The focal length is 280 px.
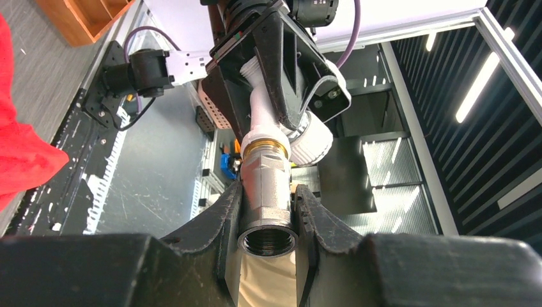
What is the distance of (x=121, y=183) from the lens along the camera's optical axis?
580 mm

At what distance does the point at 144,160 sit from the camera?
0.664 metres

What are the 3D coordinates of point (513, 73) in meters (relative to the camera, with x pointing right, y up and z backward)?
(0.590, 0.198, -0.663)

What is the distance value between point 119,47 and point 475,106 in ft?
11.494

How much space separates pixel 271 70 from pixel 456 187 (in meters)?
4.145

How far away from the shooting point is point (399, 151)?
13.542 ft

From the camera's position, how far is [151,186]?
2.232ft

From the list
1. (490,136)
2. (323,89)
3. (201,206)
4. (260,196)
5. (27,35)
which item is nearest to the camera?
(260,196)

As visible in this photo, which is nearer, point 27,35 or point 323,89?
point 323,89

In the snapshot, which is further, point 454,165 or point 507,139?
point 454,165

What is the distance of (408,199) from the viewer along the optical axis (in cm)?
382.6

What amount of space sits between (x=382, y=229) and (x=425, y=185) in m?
0.877

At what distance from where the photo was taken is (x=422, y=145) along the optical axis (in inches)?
158.62

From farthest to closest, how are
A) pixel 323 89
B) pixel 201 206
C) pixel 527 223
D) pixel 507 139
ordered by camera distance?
pixel 507 139 → pixel 527 223 → pixel 201 206 → pixel 323 89

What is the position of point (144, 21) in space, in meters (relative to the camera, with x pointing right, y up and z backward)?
(-0.340, 0.361, -0.738)

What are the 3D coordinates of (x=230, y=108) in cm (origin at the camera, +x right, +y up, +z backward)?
(-2.7, 3.1, -18.4)

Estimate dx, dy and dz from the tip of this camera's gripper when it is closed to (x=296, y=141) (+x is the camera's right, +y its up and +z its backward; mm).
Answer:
(20, 28, -40)

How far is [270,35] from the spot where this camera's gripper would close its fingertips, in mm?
97

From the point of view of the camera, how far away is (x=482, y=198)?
303.3 centimetres

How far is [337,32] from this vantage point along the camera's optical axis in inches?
32.80

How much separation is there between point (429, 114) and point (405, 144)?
21.31 inches

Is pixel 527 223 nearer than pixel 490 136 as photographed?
Yes

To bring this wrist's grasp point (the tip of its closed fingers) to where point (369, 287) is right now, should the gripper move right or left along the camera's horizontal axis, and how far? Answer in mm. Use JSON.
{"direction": "right", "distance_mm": 16}

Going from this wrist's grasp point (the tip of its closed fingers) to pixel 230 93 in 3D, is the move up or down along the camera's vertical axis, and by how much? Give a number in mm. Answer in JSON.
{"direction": "up", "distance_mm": 60}

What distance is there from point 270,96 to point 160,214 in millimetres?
634

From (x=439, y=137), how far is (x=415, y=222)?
1.226m

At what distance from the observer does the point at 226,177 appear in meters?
1.214
